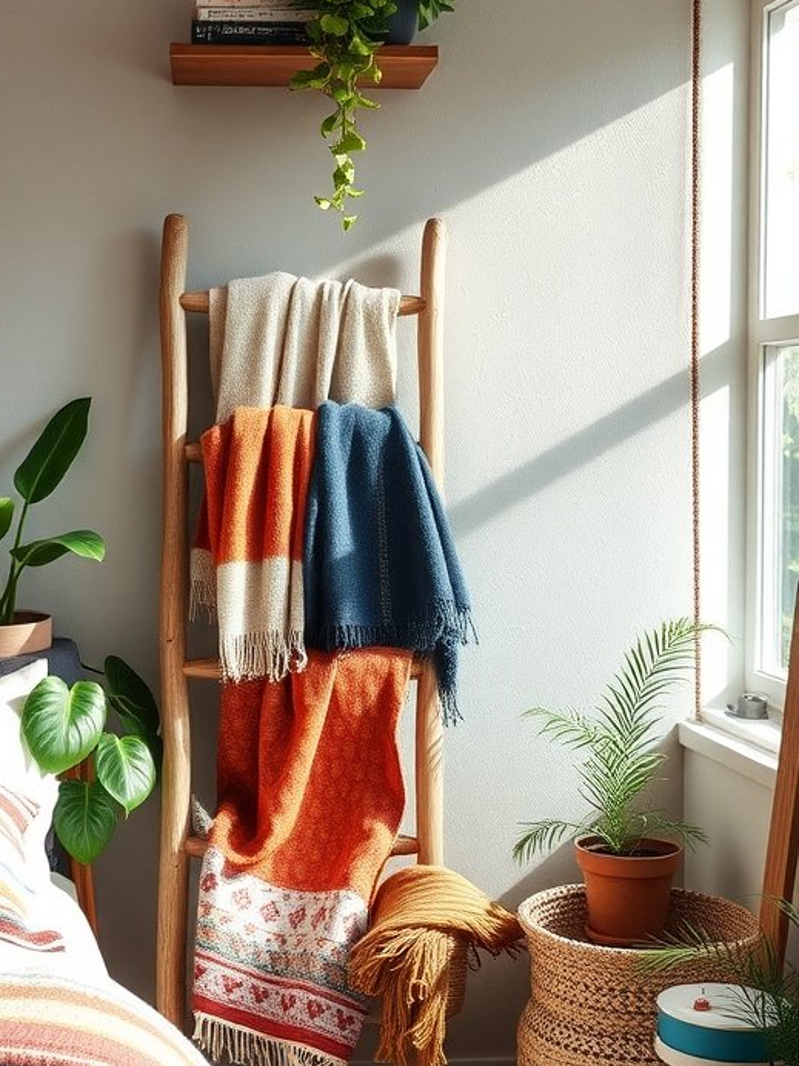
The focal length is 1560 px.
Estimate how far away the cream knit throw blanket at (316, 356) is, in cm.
277.5
